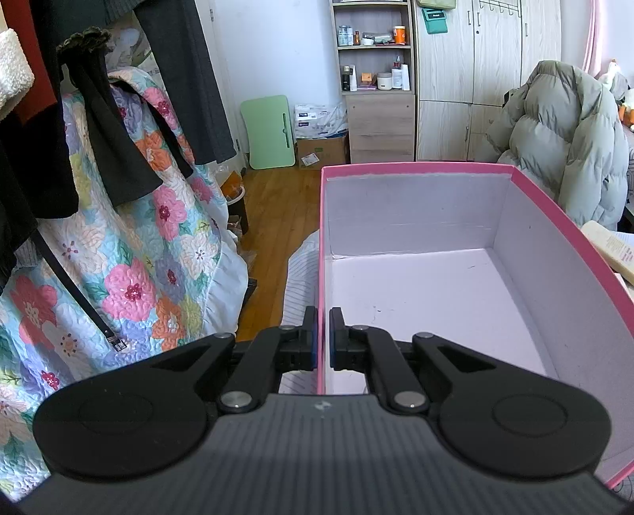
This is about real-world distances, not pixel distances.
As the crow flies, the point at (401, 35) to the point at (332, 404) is 204 cm.
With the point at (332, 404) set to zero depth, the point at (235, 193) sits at 143 cm.
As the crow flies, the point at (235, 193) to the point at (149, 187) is 83 cm.
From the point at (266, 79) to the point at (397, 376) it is 229 cm.
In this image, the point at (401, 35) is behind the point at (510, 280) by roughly 121 cm.
